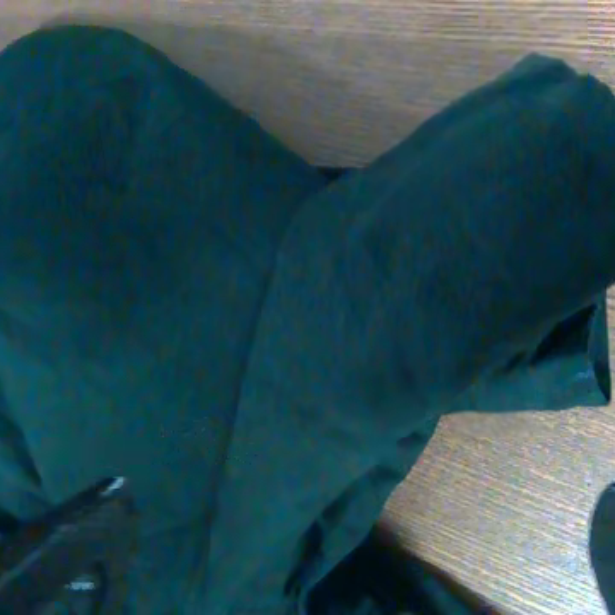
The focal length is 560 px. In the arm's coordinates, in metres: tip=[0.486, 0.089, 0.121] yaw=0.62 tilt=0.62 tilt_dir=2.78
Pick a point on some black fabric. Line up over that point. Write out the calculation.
Black fabric: pixel (200, 323)
Spot straight below the gripper: (489, 418)
Offset right in the image ≈ -0.125 m
Offset up in the image ≈ 0.038 m
Image right, in the arm's axes = (cos(yaw), sin(yaw)) = (cos(0.62), sin(0.62)) = (0.814, 0.581)
Image up, in the arm's axes = (-sin(yaw), cos(yaw)) = (-0.581, 0.814)
Move = offset right * image right + offset up * image up = -0.125 * (0.814, 0.581) + 0.038 * (-0.581, 0.814) = (-0.124, -0.042) m
New position = tip + move = (0.486, 0.089) + (-0.124, -0.042) = (0.362, 0.047) m
Length of the move = sqrt((-0.124)^2 + (-0.042)^2) = 0.131 m
Lined up before moving (within 0.02 m)? 0.131 >= 0.02, so no
